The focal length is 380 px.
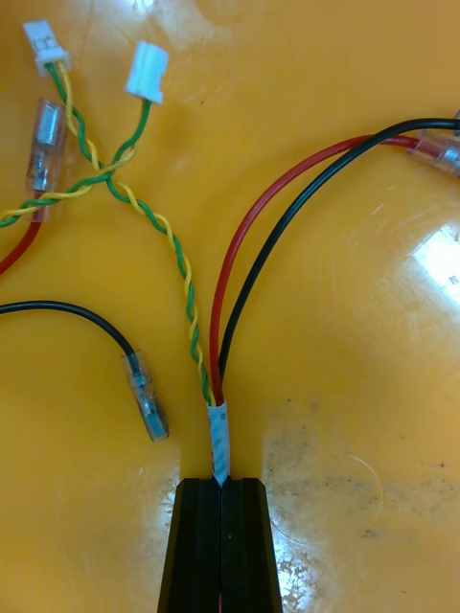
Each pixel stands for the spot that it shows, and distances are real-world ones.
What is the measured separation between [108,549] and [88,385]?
52 millimetres

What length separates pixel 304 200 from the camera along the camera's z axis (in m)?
0.078

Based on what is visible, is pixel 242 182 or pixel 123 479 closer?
pixel 242 182

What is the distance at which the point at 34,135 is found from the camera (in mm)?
72

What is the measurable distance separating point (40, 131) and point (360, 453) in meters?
0.104

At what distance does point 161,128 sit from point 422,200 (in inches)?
2.23

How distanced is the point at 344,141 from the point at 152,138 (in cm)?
3.9

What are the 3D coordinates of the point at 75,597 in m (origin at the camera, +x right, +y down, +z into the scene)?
(-0.043, 0.086, 0.111)

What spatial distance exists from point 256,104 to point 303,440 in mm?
79

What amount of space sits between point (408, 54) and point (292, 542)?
122 millimetres

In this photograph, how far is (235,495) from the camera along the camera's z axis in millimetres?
93

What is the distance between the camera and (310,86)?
0.242 feet

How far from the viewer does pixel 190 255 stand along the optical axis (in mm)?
83

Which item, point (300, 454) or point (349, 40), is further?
point (300, 454)

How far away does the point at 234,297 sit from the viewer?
0.282ft

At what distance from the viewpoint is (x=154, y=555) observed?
107 millimetres

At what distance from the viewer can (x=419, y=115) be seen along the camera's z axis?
7.5cm

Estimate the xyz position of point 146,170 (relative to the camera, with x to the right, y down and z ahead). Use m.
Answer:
(-0.016, -0.028, 0.078)

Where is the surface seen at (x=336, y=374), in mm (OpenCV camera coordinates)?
(28, 16, 91)

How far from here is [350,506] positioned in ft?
0.336

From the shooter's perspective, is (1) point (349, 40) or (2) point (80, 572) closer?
(1) point (349, 40)
